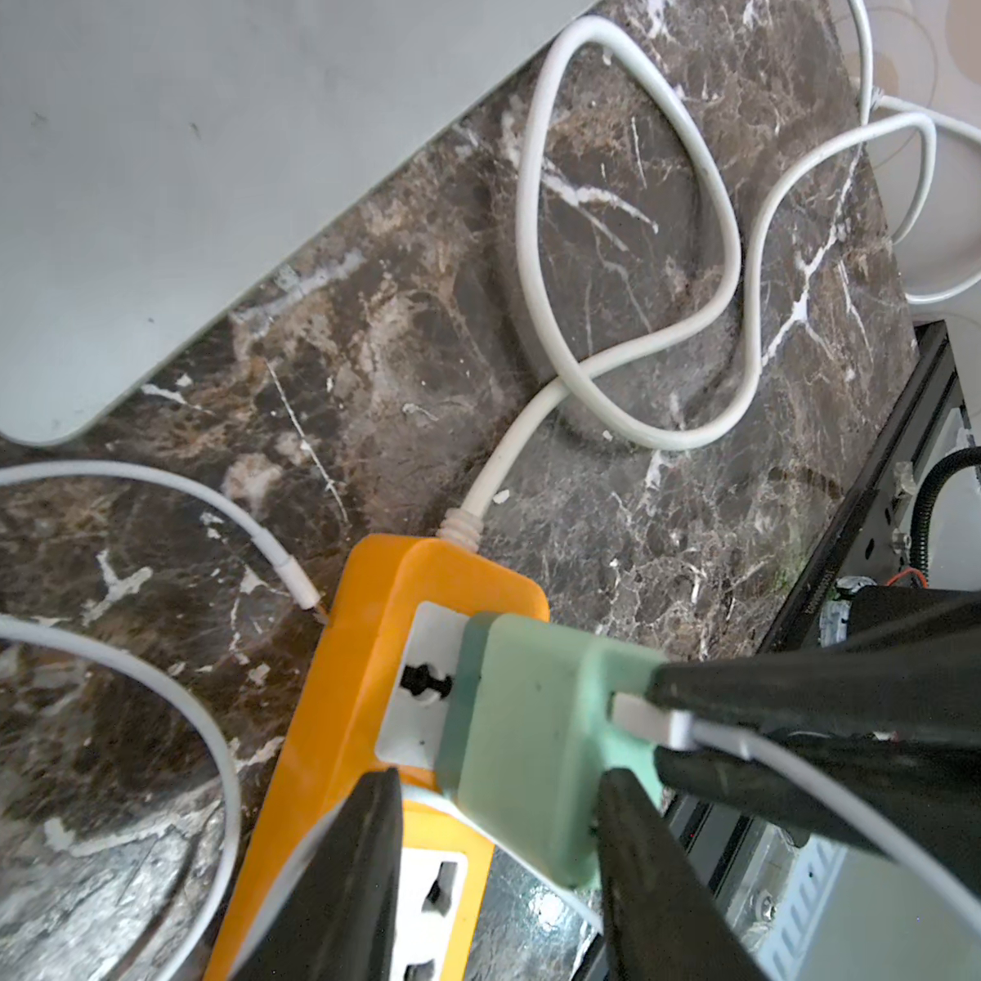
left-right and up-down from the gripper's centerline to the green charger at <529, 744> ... Right 0.3 inches, up 0.1 inches
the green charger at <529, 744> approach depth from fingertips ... 0.3 inches
